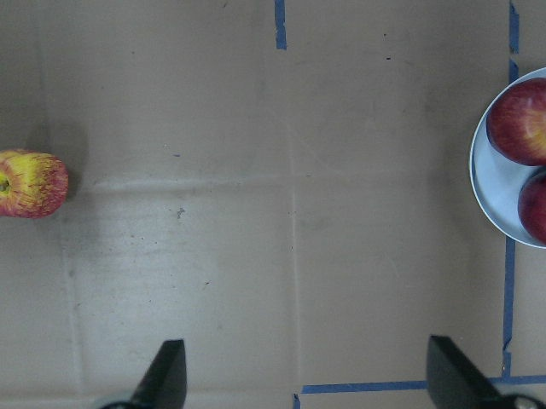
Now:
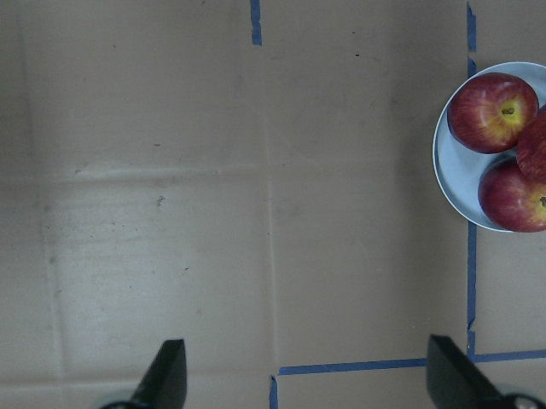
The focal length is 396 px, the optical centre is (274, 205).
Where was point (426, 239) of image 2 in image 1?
[461, 255]
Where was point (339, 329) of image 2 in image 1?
[366, 347]
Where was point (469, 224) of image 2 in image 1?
[507, 239]
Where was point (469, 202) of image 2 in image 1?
[507, 216]
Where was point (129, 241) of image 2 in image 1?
[148, 254]
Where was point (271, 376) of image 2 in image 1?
[294, 394]
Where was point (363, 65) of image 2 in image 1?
[394, 69]
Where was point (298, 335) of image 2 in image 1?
[322, 353]
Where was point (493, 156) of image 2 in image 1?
[535, 168]
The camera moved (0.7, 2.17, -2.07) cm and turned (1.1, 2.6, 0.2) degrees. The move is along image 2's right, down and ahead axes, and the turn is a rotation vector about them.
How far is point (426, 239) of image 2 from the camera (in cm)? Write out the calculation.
Same point in image 1: (461, 255)
Lens distortion: small
Without the rotation = (461, 255) rotated by (-1.1, -2.6, -0.2) degrees = (440, 261)
Disparity in y = 261 - 239 = 22 px
Pixels from centre = 261 - 205 = 56 px
Depth = (focal length * move down - pixels from centre * move ahead) / disparity = (396 * 2.17 - 56 * (-2.07)) / 22 = (859.32 - (-115.92)) / 22 = 975.24 / 22 = 44.3 cm
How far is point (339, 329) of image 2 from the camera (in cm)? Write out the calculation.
Same point in image 1: (366, 347)
Lens distortion: small
Without the rotation = (366, 347) rotated by (-1.1, -2.6, -0.2) degrees = (348, 354)
Disparity in y = 354 - 329 = 25 px
Pixels from centre = 354 - 205 = 149 px
Depth = (focal length * move down - pixels from centre * move ahead) / disparity = (396 * 2.17 - 149 * (-2.07)) / 25 = (859.32 - (-308.43)) / 25 = 1167.75 / 25 = 46.7 cm
